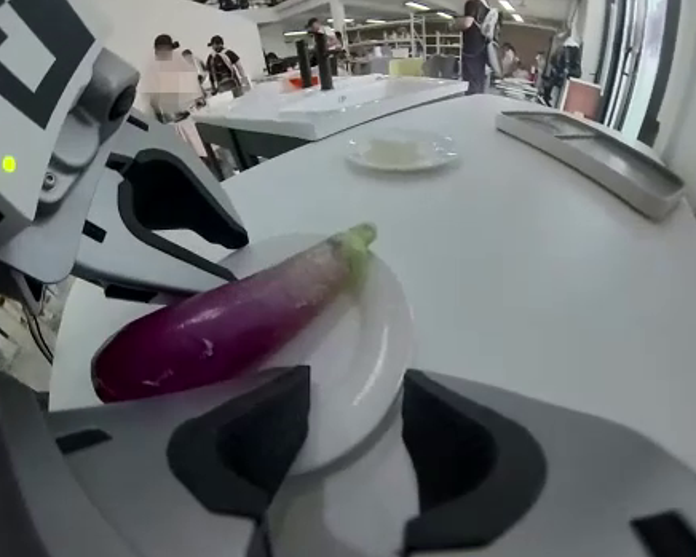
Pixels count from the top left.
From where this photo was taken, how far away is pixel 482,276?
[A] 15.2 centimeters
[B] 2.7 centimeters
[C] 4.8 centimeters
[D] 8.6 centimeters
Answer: [A]
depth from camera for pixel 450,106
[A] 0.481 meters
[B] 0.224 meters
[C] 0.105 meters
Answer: [A]
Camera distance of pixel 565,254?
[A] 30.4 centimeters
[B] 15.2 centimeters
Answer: [B]
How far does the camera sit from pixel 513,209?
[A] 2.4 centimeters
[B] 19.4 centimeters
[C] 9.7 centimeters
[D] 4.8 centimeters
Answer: [B]
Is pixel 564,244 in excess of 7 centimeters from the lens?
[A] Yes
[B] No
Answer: [A]
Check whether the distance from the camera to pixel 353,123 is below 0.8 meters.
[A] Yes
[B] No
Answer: [A]
